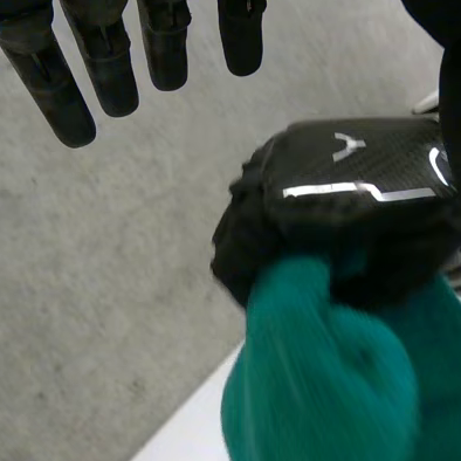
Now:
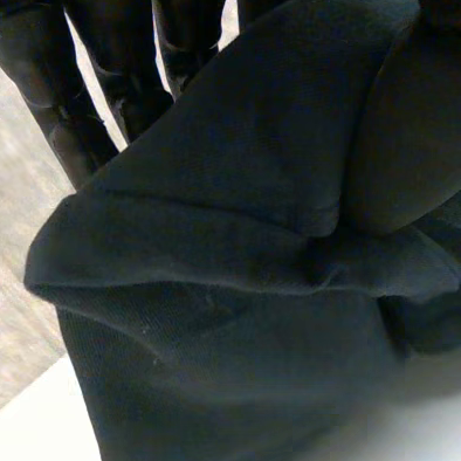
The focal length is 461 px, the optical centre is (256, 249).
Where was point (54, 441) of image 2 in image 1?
out of view
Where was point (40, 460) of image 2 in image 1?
out of view
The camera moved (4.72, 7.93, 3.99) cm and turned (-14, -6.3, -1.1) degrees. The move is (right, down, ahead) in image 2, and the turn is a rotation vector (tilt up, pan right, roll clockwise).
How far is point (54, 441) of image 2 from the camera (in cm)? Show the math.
Match in image 1: out of view, so can't triangulate
Estimated depth ≈ 40.7 cm
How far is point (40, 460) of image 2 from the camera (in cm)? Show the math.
Match in image 1: out of view, so can't triangulate
Estimated depth ≈ 39.2 cm
